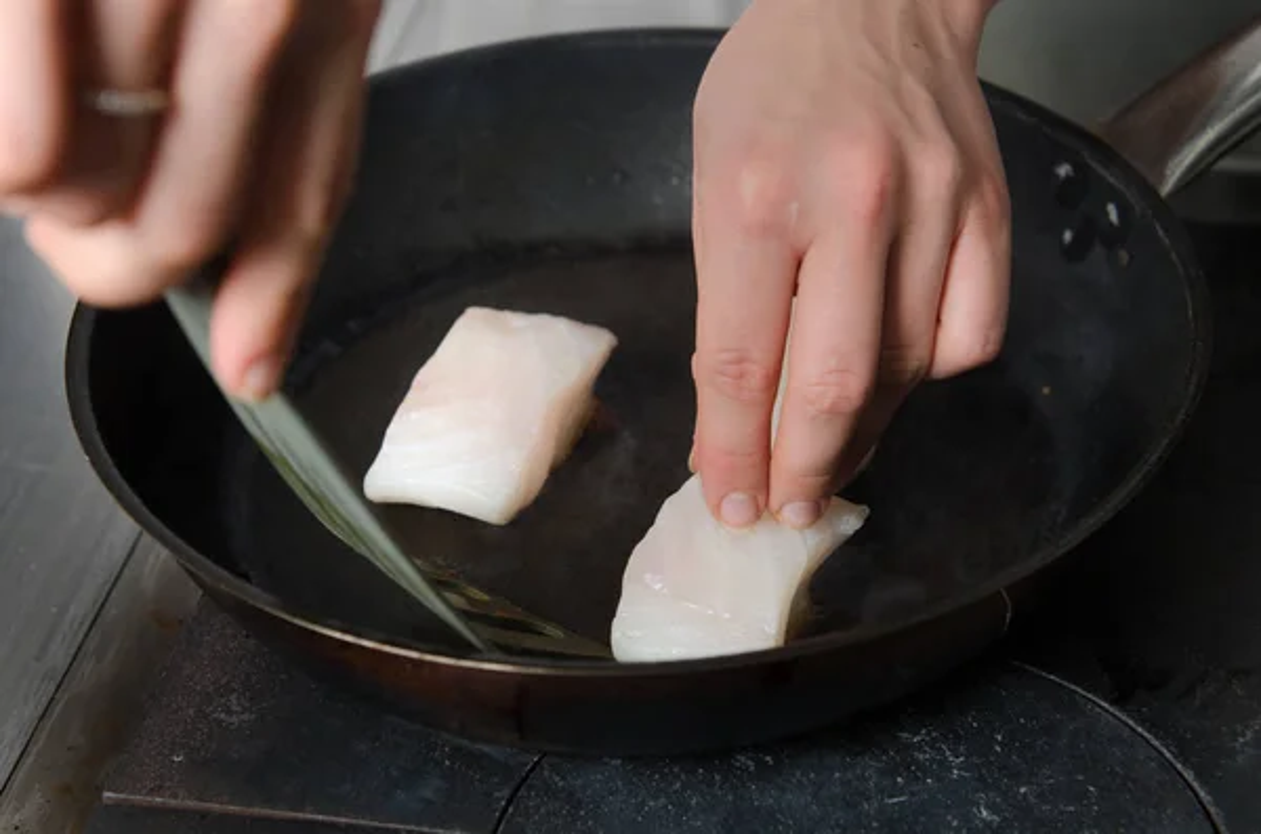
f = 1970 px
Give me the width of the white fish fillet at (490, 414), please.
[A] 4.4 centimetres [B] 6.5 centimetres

[A] 4.4 centimetres

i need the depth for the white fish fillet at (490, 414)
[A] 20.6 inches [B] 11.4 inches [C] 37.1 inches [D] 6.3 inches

[A] 20.6 inches

